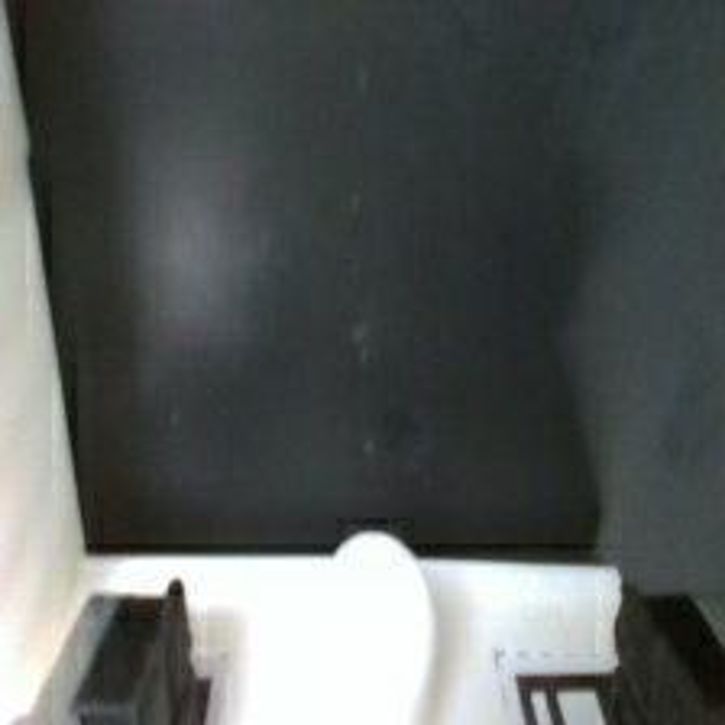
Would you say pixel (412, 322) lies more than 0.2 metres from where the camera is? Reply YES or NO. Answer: NO
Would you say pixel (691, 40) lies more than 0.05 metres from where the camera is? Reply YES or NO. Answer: YES
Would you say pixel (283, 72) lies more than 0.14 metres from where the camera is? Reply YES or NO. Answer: NO
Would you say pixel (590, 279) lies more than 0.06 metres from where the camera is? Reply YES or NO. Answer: YES
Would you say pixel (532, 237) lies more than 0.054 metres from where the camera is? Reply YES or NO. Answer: YES
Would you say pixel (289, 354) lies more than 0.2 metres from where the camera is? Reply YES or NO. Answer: NO
